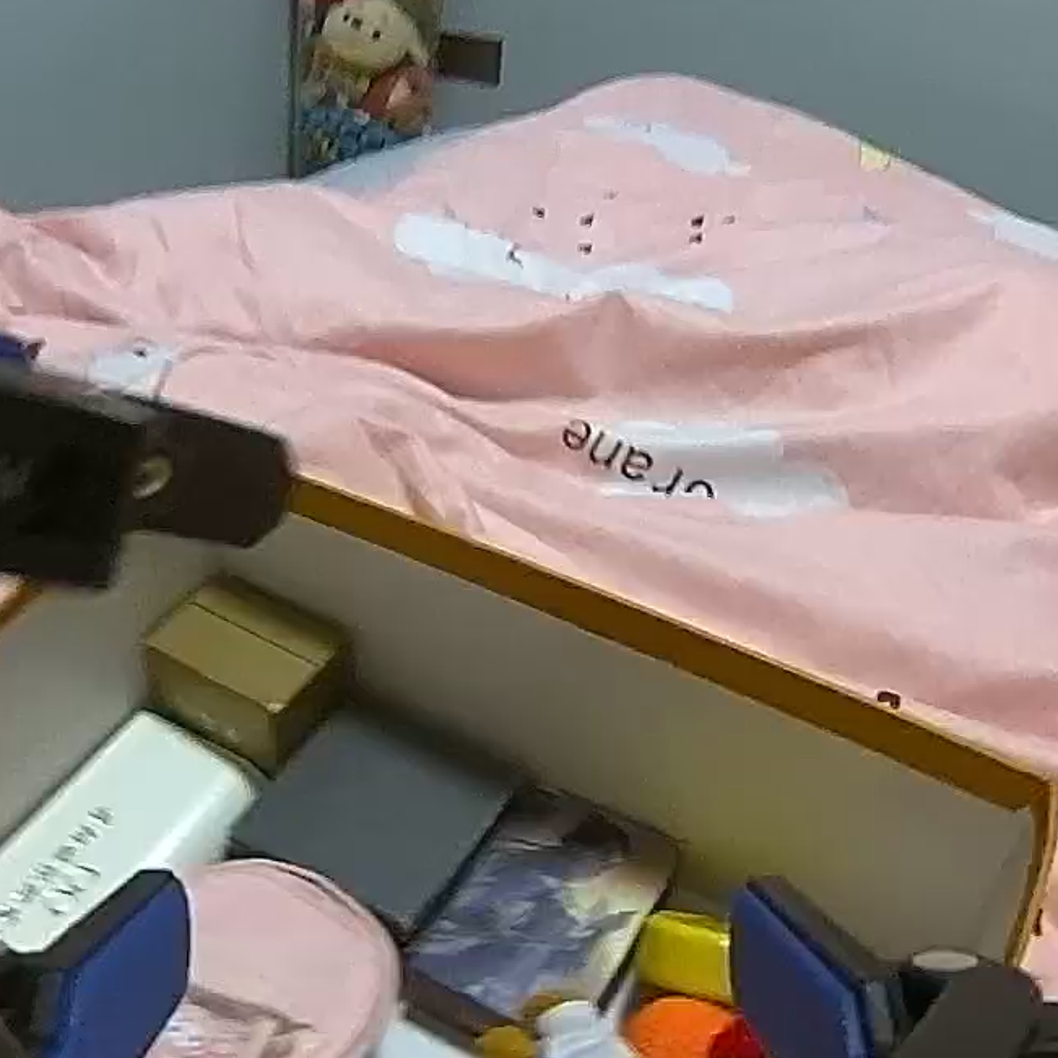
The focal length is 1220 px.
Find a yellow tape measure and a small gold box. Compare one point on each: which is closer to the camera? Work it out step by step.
Yellow tape measure: at (676, 948), depth ≈ 35.1 cm
Small gold box: at (244, 668), depth ≈ 41.0 cm
Compare the depths: 35.1 < 41.0
Closer to the camera: yellow tape measure
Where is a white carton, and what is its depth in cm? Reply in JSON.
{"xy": [91, 844], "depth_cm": 38.7}
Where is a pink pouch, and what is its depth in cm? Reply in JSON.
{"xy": [291, 995], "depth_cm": 32.2}
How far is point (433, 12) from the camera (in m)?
2.00
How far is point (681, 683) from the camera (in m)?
0.36
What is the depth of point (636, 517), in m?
0.55
